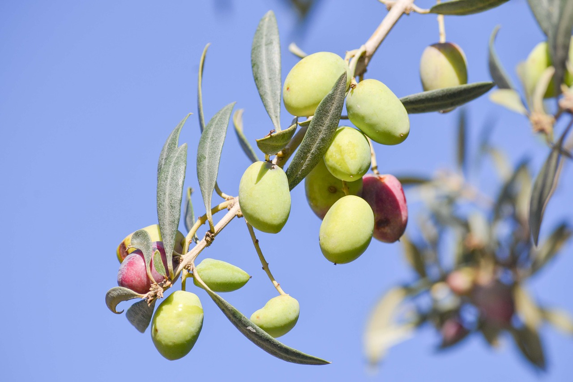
i need the depth for the olive stem at (263, 259)
9.9 inches.
So how far away from us is the unripe small olive at (265, 196) in this picture?
8.9 inches.
Camera-to-olive leaf at (171, 199) range?
9.9 inches.
Depth of the spot at (445, 55) minus depth of the spot at (359, 127)?
2.5 inches.
Give an estimate of the distance between the olive stem at (263, 259) and the olive leaf at (171, 199).
1.4 inches.
farther from camera: the spot at (382, 221) or the narrow pointed leaf at (259, 334)?
The spot at (382, 221).
Could you estimate how far the spot at (393, 226) is from the camera?
11.0 inches.
